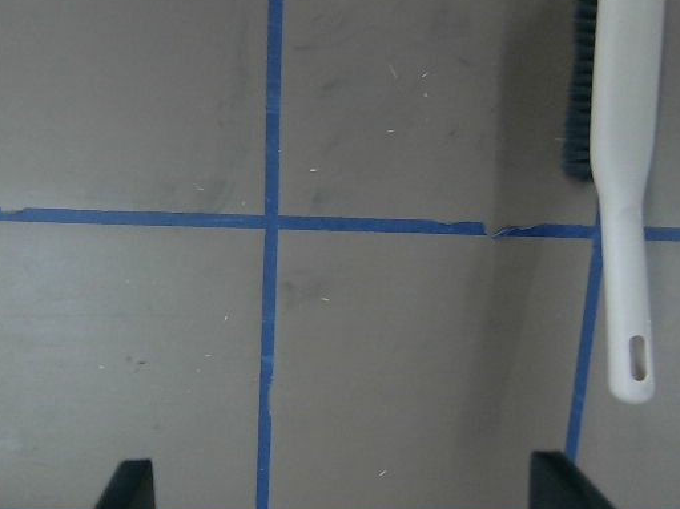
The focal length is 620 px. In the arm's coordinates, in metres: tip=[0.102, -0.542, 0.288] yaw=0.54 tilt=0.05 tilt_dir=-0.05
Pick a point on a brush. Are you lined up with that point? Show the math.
Brush: at (612, 113)
Going straight down, the gripper lands at: (295, 276)
Offset right in the picture: about 0.191 m
Offset up in the picture: about 0.106 m
Picture right, in the arm's axes = (cos(yaw), sin(yaw)) = (cos(0.54), sin(0.54)) = (0.858, 0.514)
Picture up, in the arm's axes = (-sin(yaw), cos(yaw)) = (-0.514, 0.858)
Move = offset right * picture right + offset up * picture up = 0.191 * (0.858, 0.514) + 0.106 * (-0.514, 0.858) = (0.109, 0.189) m
Target = tip + move = (0.102, -0.542) + (0.109, 0.189) = (0.211, -0.353) m
Length of the move = sqrt(0.109^2 + 0.189^2) = 0.218 m
Lined up (within 0.02 m)? 0.218 >= 0.02, so no
